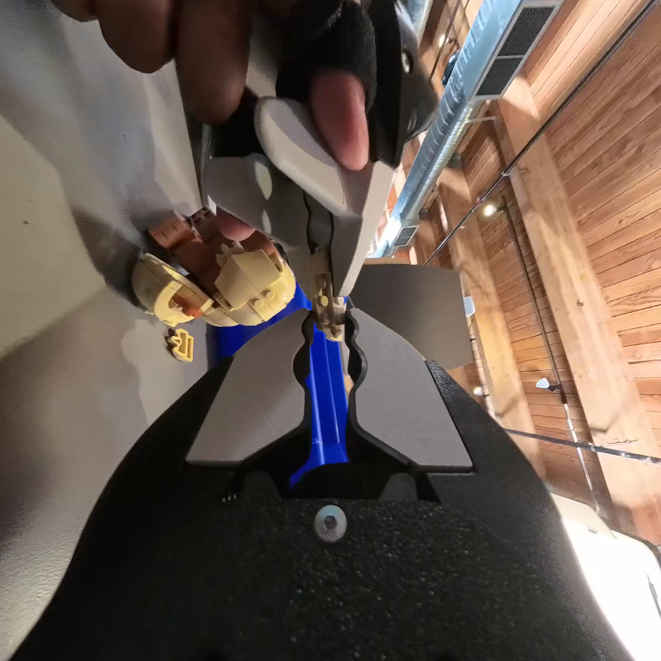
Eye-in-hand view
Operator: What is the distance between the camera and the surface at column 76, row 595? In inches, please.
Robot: ~1.7 in
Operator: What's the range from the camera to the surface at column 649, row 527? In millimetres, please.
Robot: ~2010 mm
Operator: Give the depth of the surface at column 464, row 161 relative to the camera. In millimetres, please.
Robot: ~4048 mm
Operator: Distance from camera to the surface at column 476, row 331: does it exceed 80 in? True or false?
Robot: True
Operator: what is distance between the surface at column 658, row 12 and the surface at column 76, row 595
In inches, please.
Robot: ~139.8 in
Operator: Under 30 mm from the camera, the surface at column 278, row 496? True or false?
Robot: False
